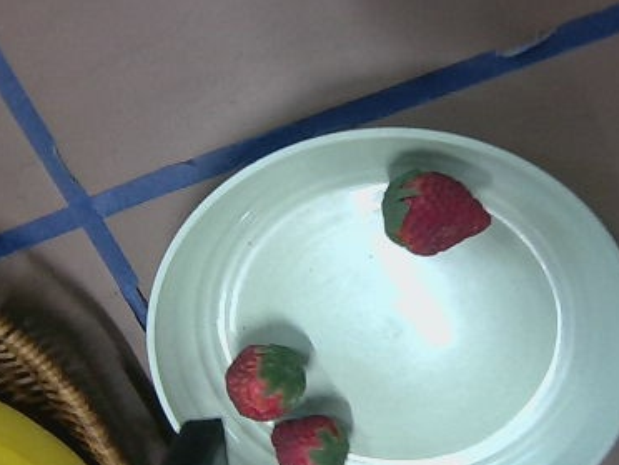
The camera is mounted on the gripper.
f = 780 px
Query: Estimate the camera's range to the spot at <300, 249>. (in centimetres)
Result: 31 cm.
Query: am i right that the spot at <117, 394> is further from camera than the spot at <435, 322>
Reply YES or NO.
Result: YES
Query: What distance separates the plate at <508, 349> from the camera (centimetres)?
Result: The depth is 32 cm.
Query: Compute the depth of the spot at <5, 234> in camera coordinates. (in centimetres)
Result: Estimated at 34 cm.
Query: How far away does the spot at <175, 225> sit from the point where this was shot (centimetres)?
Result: Approximately 32 cm.
